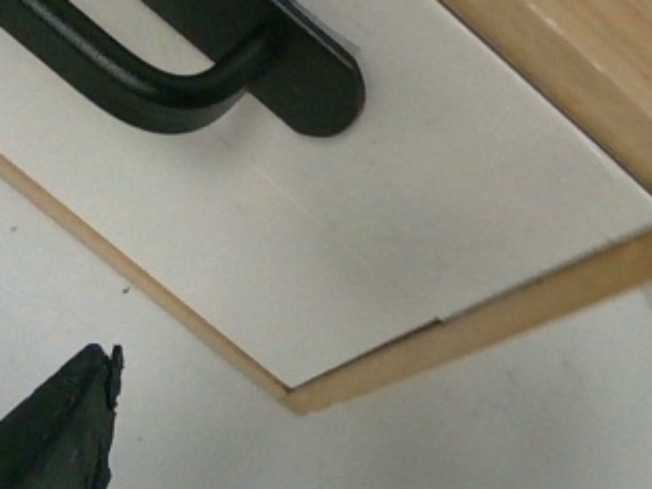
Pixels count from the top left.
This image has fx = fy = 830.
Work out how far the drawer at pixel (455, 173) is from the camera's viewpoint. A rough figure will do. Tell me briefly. Roughly 0.17 m.
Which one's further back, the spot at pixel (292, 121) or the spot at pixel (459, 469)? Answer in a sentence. My answer is the spot at pixel (459, 469).
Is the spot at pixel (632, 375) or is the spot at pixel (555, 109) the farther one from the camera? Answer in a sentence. I'd go with the spot at pixel (632, 375).
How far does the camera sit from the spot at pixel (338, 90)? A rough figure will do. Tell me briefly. Maybe 0.17 m.
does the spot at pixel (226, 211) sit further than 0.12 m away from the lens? yep
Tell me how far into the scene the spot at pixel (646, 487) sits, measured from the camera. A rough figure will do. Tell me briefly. Around 0.39 m.
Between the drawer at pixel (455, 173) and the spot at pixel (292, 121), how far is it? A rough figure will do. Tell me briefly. Around 0.04 m, point to point.
